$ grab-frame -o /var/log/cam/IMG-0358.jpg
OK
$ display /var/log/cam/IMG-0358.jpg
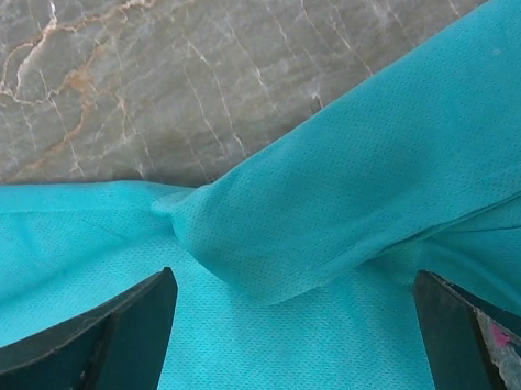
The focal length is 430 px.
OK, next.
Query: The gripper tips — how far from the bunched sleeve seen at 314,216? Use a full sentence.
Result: The gap between the jaw tips and the bunched sleeve seen at 314,216 is about 2.7 cm.
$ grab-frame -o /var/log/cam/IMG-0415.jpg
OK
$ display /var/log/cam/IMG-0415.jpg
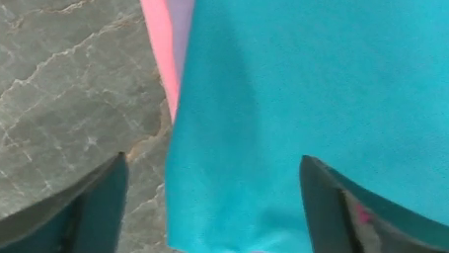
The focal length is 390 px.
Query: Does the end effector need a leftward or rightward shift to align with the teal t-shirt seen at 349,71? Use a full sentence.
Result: In this image, the teal t-shirt seen at 349,71 sits on the gripper's right.
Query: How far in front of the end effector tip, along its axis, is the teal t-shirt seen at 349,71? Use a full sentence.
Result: The gripper's remaining advance to be level with the teal t-shirt seen at 349,71 is 7.1 cm.
